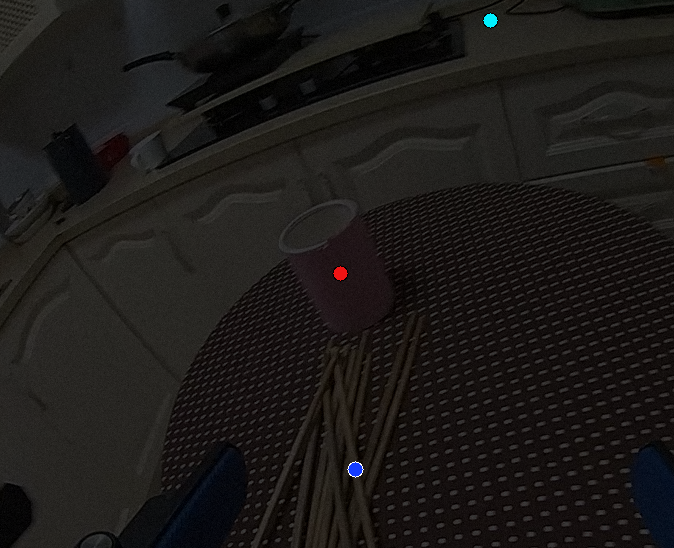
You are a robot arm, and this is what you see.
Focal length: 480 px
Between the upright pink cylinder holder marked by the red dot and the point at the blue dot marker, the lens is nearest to the point at the blue dot marker.
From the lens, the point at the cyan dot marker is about 99.5 centimetres away.
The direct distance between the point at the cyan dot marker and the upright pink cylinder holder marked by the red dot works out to 89.9 centimetres.
